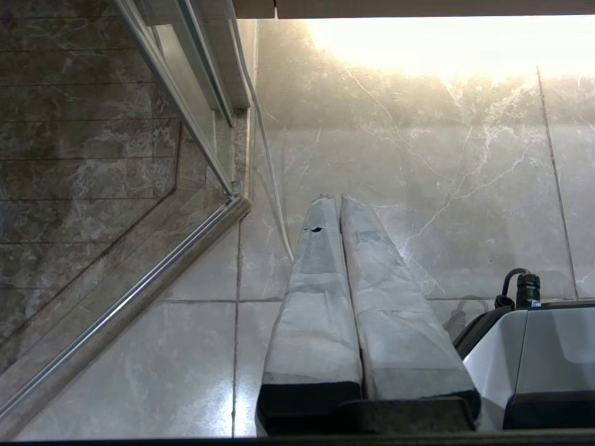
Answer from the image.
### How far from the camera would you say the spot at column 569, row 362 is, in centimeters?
42.1 cm

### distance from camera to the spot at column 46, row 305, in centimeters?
64.5 cm

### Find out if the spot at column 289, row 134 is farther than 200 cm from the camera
no

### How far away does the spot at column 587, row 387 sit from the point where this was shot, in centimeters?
41.4 cm

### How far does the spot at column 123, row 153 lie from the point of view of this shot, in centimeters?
72.8 cm

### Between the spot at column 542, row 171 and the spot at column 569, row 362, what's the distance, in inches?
17.0 in

